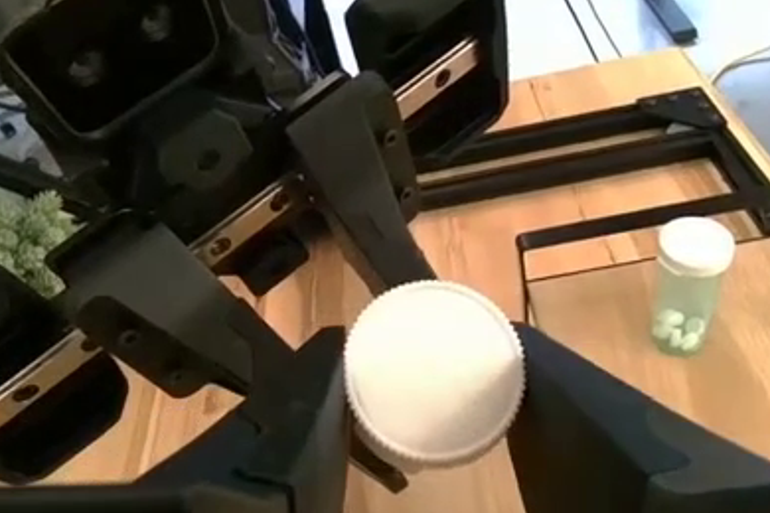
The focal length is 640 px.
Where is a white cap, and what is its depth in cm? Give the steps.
Position in the image: (433, 371)
Edges: (427, 280), (442, 469)
Size in pixels = √((442 - 427)² + (469 - 280)²) = 190 px
Actual size ≈ 2.7 cm
Distance = focal length × actual size / size in pixels = 640 × 2.7 / 190 = 9.1 cm
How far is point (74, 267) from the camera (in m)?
0.151
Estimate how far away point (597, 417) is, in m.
0.071
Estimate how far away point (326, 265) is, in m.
0.578
